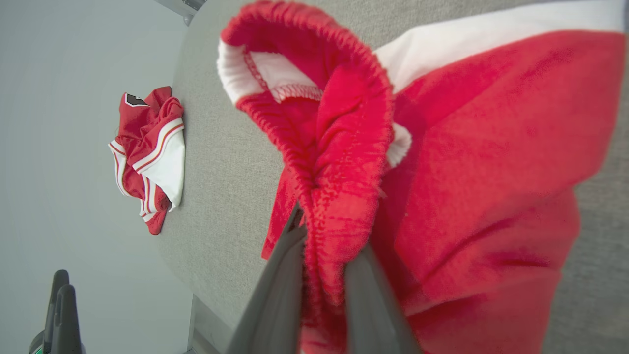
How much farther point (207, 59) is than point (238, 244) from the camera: 99 mm.
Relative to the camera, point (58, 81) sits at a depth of 583 mm.
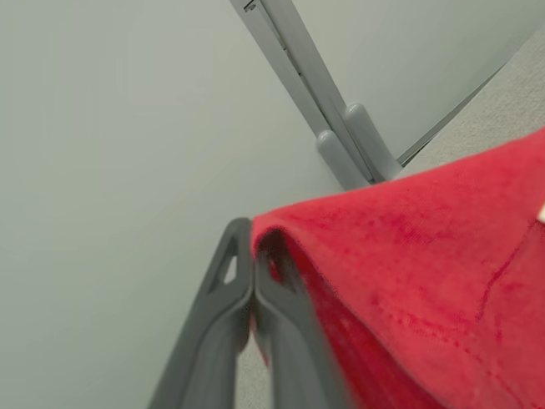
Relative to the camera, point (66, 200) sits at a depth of 514 mm.
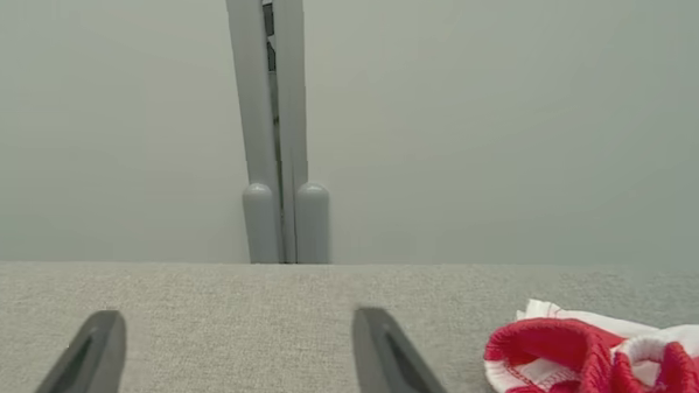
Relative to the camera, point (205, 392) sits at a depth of 278 mm.
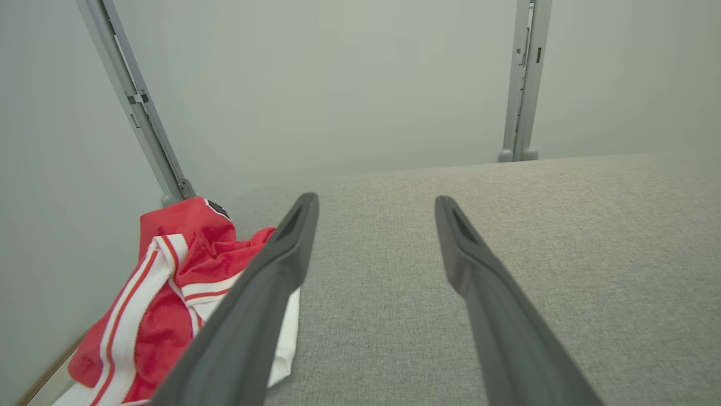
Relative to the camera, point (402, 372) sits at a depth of 206 mm.
